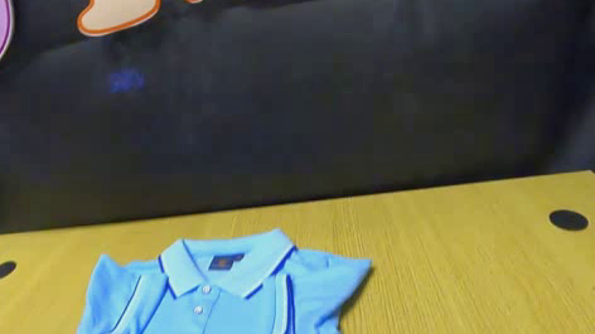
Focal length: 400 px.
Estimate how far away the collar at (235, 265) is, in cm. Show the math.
Actual span ≈ 14.4 cm
Endpoints: (165, 273), (283, 261)
Span in pixels = √((283 - 165)² + (273 - 261)²) = 119 px
Distance = focal length × actual span / span in pixels = 400 × 14.4 / 119 = 48.4 cm
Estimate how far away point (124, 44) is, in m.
0.46
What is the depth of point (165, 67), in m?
0.48
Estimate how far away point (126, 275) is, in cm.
47.9
